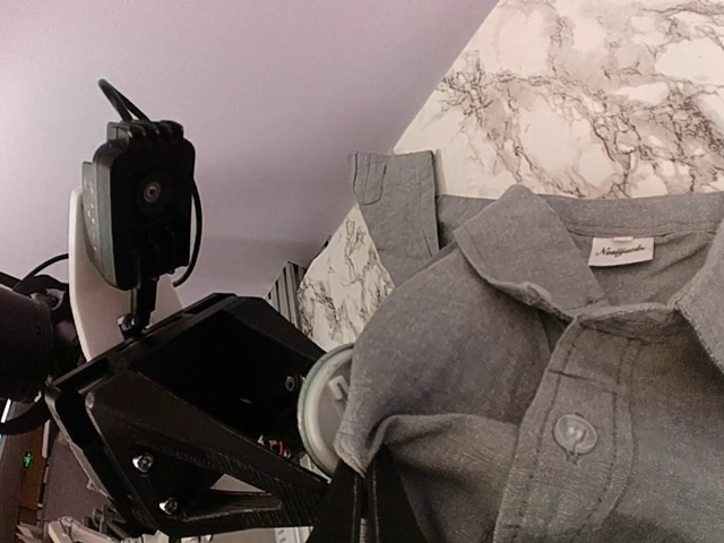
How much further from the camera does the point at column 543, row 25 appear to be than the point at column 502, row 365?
15.5 cm
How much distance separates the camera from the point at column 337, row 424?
9.9 cm
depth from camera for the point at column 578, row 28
24.3 cm
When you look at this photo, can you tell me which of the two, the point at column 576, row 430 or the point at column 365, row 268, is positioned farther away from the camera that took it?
the point at column 365, row 268
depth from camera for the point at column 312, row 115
47.2 cm
